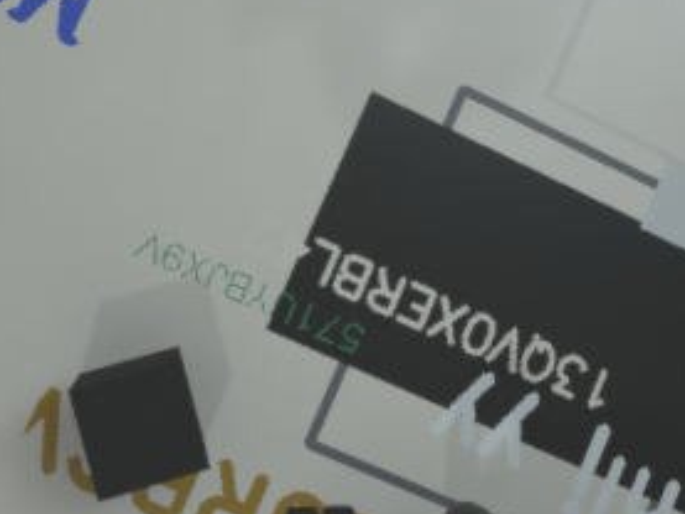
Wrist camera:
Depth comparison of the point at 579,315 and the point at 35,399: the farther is the point at 579,315.
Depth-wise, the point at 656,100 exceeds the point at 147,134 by 3.8 centimetres.
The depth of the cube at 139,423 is 21.7 centimetres.
